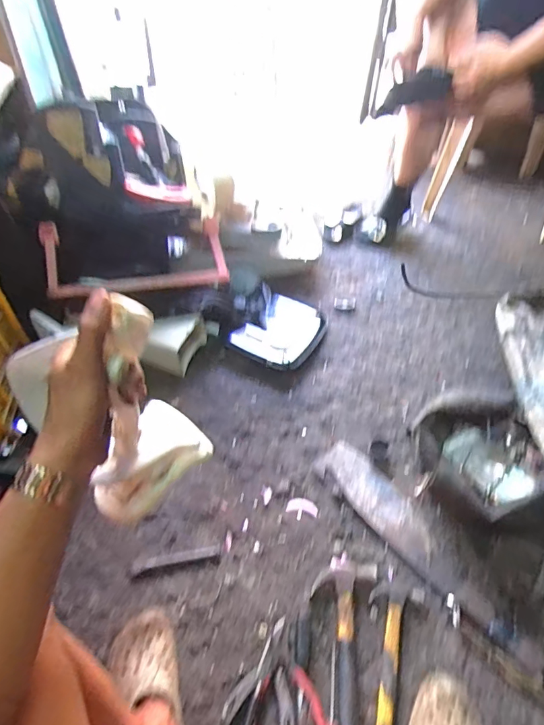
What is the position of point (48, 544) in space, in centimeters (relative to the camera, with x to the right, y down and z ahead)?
(-17.3, 14.1, 33.3)

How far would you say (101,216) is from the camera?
112.0cm

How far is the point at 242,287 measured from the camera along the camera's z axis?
1264 mm

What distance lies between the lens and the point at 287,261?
1.344 m

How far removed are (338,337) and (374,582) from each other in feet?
2.104

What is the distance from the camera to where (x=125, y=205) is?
110.2 cm

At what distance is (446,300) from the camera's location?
132.1 centimetres

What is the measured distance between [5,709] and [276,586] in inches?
23.35

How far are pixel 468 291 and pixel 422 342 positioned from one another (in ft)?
0.879

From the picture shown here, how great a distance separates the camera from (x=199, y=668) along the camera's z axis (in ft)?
2.427

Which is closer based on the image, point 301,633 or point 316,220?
point 301,633

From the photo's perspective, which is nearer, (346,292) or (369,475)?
(369,475)

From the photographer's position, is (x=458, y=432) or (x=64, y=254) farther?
(x=64, y=254)

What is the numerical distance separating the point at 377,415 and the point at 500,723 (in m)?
0.597

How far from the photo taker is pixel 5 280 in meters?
0.980

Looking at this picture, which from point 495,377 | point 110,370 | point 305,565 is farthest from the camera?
point 495,377

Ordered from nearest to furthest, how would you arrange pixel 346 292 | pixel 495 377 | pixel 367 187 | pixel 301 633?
pixel 301 633 < pixel 495 377 < pixel 346 292 < pixel 367 187

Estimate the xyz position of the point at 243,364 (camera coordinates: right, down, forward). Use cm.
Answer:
(-7.6, 0.6, 114.7)

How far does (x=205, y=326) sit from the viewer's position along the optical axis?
1.168 m

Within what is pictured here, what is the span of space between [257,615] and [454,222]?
142.6 cm

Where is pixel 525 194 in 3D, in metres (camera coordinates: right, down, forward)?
(0.989, -0.655, 1.679)

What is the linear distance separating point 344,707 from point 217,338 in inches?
33.38

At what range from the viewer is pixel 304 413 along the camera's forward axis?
1.085 m
